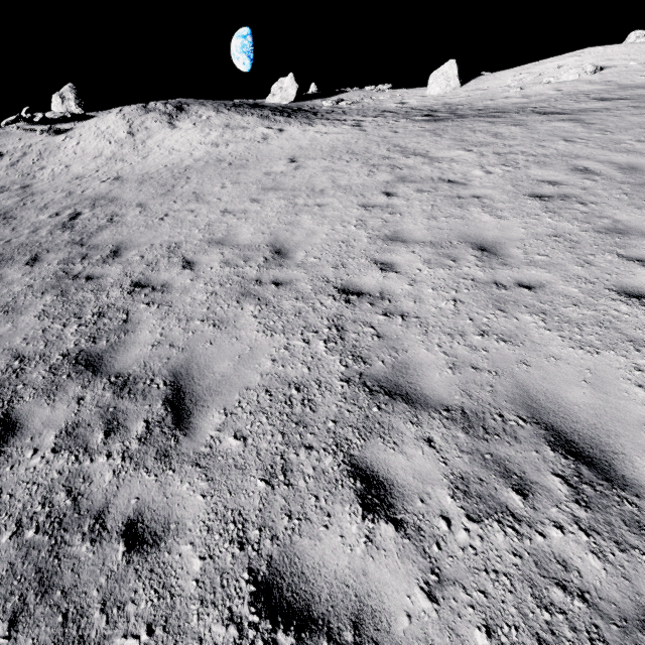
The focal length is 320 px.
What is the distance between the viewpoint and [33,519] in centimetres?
286

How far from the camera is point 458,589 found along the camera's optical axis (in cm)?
226

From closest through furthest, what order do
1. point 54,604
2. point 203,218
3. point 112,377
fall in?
point 54,604
point 112,377
point 203,218

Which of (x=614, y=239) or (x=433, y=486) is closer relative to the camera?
(x=433, y=486)

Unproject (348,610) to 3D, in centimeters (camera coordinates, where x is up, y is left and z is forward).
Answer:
(-198, -18, 222)

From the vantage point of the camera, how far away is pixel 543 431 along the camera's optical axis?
124 inches

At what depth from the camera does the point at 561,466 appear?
2885 mm

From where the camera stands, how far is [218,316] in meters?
5.21

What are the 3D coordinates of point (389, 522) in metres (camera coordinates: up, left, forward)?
(-1.63, -0.55, 2.63)

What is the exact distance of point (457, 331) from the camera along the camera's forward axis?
444cm

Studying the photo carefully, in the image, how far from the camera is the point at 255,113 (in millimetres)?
24031

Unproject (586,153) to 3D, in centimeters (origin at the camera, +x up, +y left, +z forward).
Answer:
(508, -793, 970)

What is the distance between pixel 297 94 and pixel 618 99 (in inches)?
1015

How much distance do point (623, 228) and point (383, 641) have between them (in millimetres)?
7696

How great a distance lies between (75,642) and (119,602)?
0.29 m

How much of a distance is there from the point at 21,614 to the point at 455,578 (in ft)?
10.3

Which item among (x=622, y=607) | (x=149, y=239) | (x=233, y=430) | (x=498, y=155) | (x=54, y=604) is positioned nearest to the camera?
(x=622, y=607)

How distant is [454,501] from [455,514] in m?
0.10

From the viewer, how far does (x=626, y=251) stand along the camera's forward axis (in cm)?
550

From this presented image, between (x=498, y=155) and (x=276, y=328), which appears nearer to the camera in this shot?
(x=276, y=328)

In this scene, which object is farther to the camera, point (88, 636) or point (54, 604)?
point (54, 604)

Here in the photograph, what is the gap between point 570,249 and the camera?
5.77 metres

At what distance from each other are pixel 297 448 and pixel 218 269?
14.8 ft
